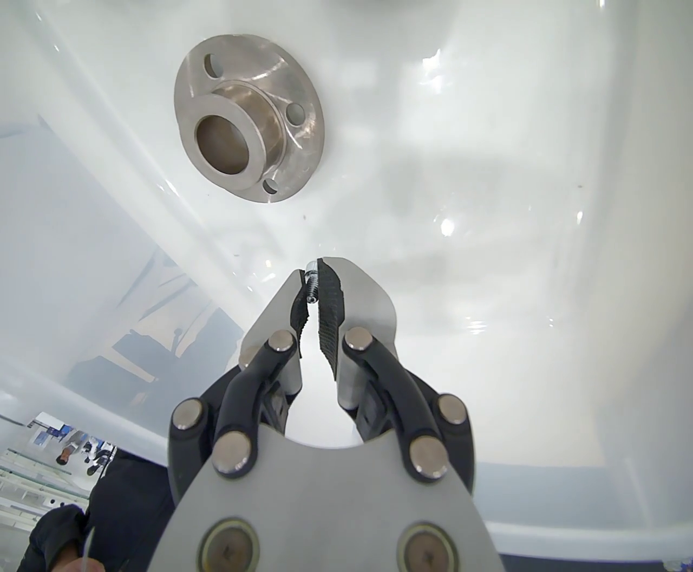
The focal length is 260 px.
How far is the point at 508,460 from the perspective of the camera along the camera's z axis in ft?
1.029

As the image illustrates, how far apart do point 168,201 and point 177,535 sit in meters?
0.138

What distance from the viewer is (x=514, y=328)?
0.483 ft

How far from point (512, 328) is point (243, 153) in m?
0.165

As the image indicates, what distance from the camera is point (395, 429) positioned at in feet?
0.208

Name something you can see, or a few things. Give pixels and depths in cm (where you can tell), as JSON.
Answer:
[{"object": "small threaded silver screw", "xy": [311, 273]}, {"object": "raised hub", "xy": [248, 124], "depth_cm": 7.4}, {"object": "glossy pale tray floor", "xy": [486, 162], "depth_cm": 8.9}]

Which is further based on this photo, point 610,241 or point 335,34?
point 610,241

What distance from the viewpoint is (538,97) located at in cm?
7.3

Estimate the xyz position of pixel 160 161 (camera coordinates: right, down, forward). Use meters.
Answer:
(-0.080, -0.054, 0.119)

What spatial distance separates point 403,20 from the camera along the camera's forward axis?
68 mm

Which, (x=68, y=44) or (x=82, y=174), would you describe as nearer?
(x=68, y=44)

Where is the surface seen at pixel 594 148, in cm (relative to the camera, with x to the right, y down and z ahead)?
(8.7, -4.3, 7.7)

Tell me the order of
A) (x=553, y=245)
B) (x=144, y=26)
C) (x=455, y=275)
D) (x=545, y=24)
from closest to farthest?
(x=545, y=24), (x=144, y=26), (x=553, y=245), (x=455, y=275)

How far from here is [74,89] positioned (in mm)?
101

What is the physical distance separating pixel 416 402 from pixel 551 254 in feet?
0.312

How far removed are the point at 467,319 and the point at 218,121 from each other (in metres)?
0.153

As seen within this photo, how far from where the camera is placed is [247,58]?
0.248ft

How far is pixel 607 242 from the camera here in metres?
0.099
